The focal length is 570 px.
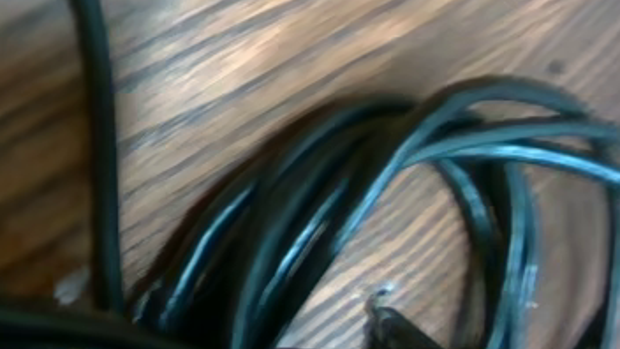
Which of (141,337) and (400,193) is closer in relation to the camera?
(141,337)

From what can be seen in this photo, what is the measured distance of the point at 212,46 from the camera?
0.323ft

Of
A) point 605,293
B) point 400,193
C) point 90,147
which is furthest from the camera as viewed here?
point 605,293

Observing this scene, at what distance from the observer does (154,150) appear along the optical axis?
97mm

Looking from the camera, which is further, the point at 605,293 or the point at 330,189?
the point at 605,293

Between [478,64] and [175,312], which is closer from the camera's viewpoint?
[175,312]

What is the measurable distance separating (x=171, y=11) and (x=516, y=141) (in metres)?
0.078

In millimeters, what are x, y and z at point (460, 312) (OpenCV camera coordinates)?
(37, 34, 154)

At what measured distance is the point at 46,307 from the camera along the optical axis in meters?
0.089

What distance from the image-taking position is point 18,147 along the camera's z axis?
3.30 inches

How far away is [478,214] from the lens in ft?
0.468

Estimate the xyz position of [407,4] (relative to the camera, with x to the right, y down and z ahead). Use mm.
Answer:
(20, -35, 121)

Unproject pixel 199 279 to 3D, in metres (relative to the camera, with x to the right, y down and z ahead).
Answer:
(-0.020, 0.019, 0.102)

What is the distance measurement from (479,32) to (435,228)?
4.6cm

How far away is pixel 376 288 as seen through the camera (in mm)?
135

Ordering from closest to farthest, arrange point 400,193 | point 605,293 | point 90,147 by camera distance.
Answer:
point 90,147 < point 400,193 < point 605,293

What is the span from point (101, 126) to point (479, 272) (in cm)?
10.4

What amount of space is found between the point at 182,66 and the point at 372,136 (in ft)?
0.128

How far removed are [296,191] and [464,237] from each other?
6.0 centimetres

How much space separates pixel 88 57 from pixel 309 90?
0.142 feet

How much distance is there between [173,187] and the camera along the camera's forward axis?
0.101 m

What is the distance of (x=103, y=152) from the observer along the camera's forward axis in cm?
9.1

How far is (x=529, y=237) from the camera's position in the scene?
5.92 inches
